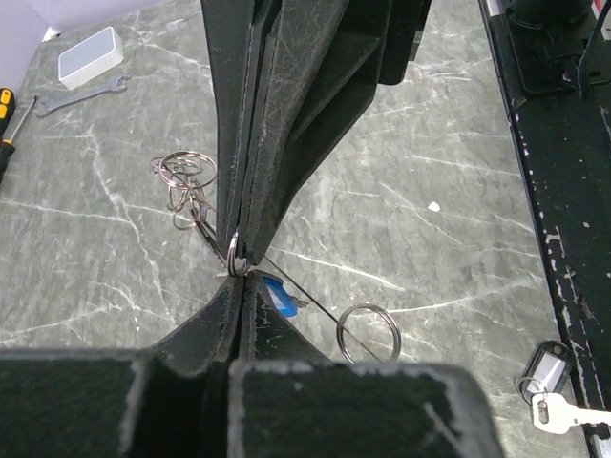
Is the fingertip distance to the tagged silver key @ (558,415) shorter than 50 cm?
1) Yes 2) No
-> 1)
